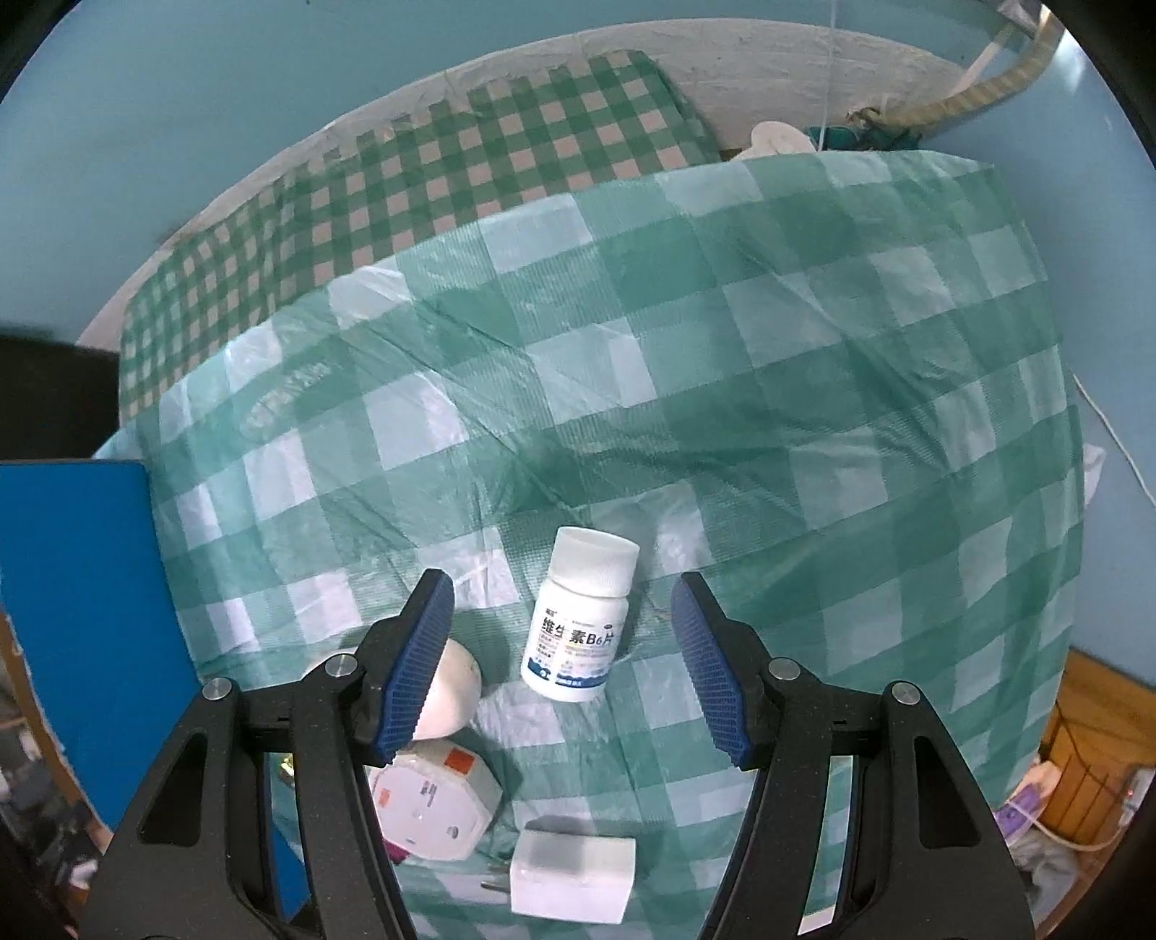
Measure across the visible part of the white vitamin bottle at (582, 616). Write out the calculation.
Physical span ≈ 2.6 cm
Edge pixels: (534, 605), (623, 627)
Span in pixels = √((623 − 534)² + (627 − 605)²) = 92 px
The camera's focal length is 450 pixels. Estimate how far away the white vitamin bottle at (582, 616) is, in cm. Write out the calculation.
Depth = focal length × physical span ÷ span in pixels = 450 × 2.6 ÷ 92 = 12.7 cm
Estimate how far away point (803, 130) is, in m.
0.622
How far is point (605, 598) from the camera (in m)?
0.120
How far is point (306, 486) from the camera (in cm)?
15.8
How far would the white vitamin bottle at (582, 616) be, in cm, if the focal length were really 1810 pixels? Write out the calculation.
Depth = focal length × physical span ÷ span in pixels = 1810 × 2.6 ÷ 92 = 51.2 cm
